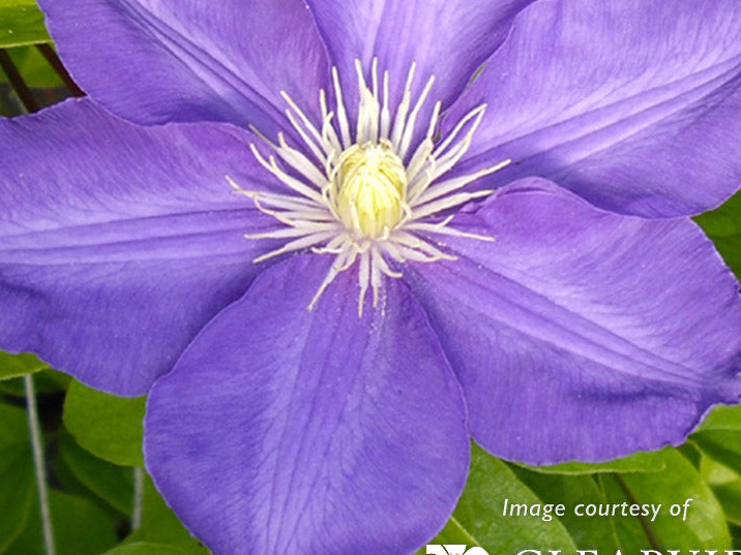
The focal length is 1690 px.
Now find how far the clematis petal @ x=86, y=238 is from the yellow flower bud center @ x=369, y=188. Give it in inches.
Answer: 1.9 inches
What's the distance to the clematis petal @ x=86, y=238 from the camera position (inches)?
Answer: 11.3 inches
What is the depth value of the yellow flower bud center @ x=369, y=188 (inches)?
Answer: 11.4 inches
